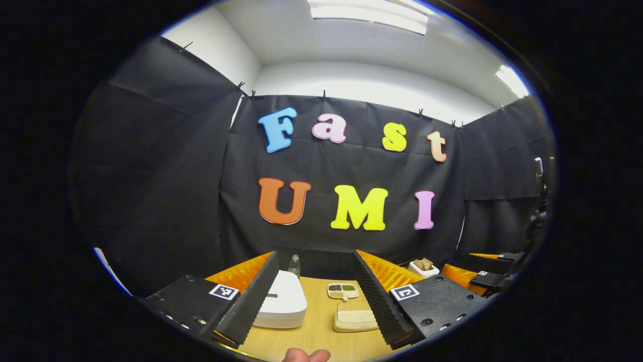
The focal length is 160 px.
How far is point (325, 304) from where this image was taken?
47.9cm

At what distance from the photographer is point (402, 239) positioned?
0.810 m

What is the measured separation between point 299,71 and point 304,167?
0.994m

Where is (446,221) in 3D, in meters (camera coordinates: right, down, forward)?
(0.765, 0.263, 0.732)

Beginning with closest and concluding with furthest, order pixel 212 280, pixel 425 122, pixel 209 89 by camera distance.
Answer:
pixel 212 280 → pixel 209 89 → pixel 425 122

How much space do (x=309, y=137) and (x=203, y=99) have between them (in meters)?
0.725

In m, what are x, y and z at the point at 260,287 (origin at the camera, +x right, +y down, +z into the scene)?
(-0.043, 0.084, 0.086)

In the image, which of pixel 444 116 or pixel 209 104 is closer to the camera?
pixel 209 104

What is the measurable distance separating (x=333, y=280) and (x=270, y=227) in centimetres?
48.7

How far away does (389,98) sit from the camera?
994 mm

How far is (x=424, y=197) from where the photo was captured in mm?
819

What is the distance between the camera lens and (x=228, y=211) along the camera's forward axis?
826 millimetres

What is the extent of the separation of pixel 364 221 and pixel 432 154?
0.659 metres

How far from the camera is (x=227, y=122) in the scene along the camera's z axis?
2.766 feet

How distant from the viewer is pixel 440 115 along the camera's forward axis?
955 mm

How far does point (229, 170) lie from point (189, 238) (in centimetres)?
51.2

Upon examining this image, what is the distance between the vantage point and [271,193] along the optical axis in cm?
88.3

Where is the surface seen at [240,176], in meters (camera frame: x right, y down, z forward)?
(-0.477, -0.052, 0.871)

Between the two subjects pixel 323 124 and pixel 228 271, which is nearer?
pixel 228 271

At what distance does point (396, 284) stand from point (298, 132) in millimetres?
997

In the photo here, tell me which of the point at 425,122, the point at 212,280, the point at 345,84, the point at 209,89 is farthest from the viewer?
the point at 345,84

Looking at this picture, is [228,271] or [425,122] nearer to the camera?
[228,271]

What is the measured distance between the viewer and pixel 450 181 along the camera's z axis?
783mm
